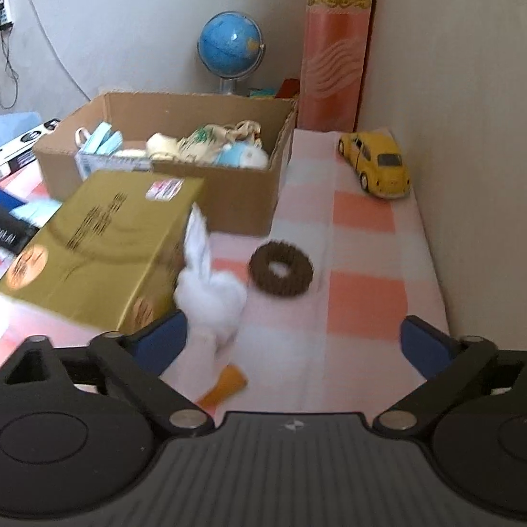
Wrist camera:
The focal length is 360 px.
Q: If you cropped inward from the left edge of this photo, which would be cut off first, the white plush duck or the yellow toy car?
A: the white plush duck
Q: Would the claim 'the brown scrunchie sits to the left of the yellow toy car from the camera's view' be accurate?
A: yes
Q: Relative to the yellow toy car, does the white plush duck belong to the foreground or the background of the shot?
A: the foreground
